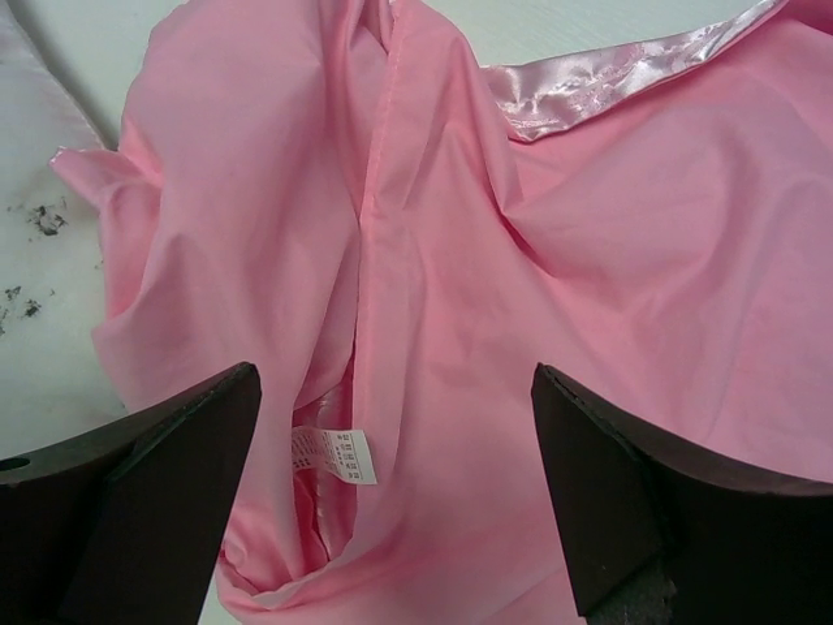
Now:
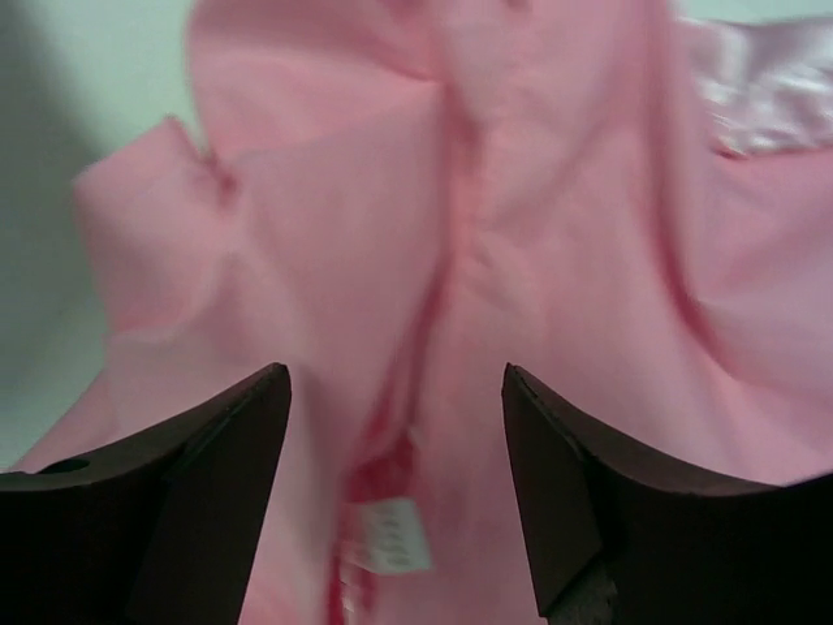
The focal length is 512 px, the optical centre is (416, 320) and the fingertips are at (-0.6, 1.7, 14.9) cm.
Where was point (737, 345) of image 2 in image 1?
[547, 250]
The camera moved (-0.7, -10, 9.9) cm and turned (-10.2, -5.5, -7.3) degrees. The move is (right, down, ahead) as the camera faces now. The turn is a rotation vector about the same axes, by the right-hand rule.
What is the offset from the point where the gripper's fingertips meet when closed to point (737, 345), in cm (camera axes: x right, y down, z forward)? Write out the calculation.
Same point in image 1: (547, 250)
Lens distortion: small
Corrected for the turn = (547, 250) rotated by (10.2, 5.5, 7.3) degrees = (622, 172)
Disparity in y = 172 - 345 = -173 px
Pixels from centre = 172 - 320 = -148 px
Depth = (focal length * move down - pixels from centre * move ahead) / disparity = (512 * (-10) - (-148) * 9.9) / (-173) = (-5120 - (-1465.2)) / (-173) = -3654.8 / (-173) = 21.1 cm
Right of the camera ≈ 13.4 cm
Down from the camera ≈ 1.1 cm
Offset = (right, down, depth) - fingertips = (13.4, 1.1, 21.1) - (-0.6, 1.7, 14.9) = (14.0, -0.6, 6.2) cm
Is that point where the fingertips would close? no
